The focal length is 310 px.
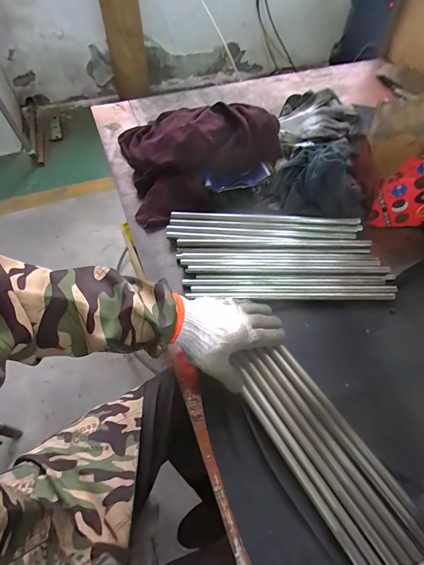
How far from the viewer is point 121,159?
735 mm

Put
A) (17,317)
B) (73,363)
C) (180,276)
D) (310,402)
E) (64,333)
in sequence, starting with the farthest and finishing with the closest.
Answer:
(73,363) → (180,276) → (310,402) → (64,333) → (17,317)

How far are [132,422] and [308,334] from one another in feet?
1.129

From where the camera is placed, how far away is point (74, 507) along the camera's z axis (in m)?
0.448

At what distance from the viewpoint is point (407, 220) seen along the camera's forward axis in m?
0.611

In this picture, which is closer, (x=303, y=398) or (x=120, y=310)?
(x=120, y=310)

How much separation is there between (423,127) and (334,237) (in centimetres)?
26.8

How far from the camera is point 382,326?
20.01 inches

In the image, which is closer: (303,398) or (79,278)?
(79,278)

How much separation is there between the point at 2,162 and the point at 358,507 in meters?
2.099

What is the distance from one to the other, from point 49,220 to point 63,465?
135.0 centimetres

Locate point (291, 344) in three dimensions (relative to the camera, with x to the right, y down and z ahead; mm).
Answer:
(124, 97, 489)

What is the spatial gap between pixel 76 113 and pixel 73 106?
10.6 centimetres

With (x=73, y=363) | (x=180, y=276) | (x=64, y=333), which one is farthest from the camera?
(x=73, y=363)

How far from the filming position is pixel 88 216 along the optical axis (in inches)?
61.51

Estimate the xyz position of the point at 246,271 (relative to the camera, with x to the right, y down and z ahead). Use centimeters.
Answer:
(6.1, -1.9, 55.0)

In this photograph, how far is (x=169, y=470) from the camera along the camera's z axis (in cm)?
93.3

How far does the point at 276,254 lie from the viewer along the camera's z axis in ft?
1.853

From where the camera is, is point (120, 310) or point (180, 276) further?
point (180, 276)

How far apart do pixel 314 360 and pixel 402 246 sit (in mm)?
318

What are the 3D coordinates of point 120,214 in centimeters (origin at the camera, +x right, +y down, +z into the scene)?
(-46.0, -34.2, 157.0)

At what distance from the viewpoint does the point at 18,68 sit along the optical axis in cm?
173.1

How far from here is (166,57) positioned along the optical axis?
2240mm
